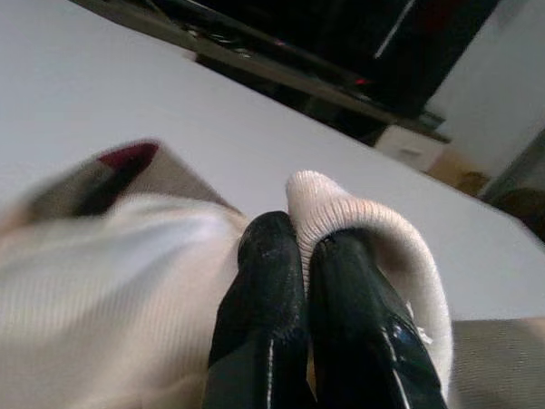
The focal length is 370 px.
Question: Find the real distance, not the image one, between point (x=386, y=238) and point (x=89, y=281).
Answer: About 7.9 cm

Question: How far is point (x=352, y=264) to point (x=384, y=238)?
Answer: About 1.5 cm

Question: Camera distance of point (x=386, y=238)?
Answer: About 8.1 cm

